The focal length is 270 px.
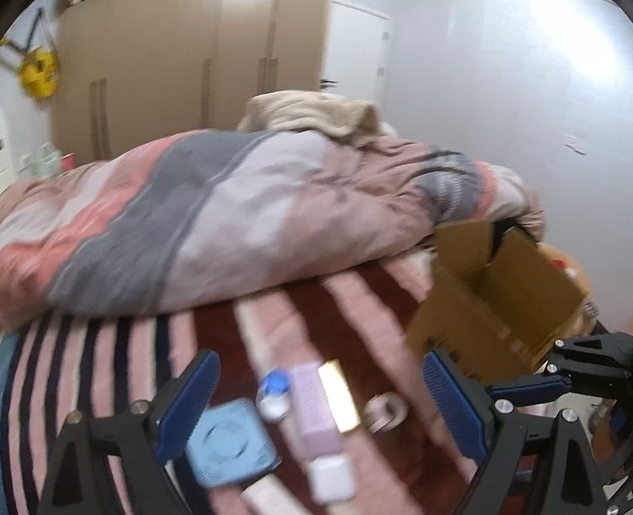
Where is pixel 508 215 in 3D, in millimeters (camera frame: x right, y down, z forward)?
(493, -117, 555)

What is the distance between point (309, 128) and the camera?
2.238 ft

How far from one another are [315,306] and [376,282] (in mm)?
124

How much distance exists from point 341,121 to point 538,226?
682 millimetres

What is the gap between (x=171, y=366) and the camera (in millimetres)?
289

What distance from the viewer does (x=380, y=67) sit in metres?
2.397

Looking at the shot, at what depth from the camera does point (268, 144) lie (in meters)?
0.532

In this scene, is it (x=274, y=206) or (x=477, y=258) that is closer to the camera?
(x=477, y=258)

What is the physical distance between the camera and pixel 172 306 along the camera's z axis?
35.9cm

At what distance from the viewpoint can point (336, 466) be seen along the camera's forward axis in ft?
0.666

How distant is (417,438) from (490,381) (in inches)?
4.19

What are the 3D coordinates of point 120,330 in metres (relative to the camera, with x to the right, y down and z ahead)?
(-0.308, 0.108, 0.322)

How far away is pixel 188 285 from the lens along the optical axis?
359 mm

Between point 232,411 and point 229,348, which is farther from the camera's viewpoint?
point 229,348

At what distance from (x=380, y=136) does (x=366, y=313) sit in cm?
66.0

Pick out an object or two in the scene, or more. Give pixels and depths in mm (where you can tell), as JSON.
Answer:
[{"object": "blue-capped white bottle", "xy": [274, 394], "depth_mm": 269}, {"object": "open cardboard box", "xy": [497, 303], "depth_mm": 331}, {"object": "lilac box", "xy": [316, 412], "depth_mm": 241}, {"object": "white flat bar", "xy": [282, 510]}, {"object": "blue square case", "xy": [232, 447], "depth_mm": 199}, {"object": "gold bar", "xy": [339, 395], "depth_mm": 279}]

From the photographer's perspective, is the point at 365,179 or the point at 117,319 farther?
the point at 365,179

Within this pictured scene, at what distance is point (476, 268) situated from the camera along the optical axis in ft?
1.075
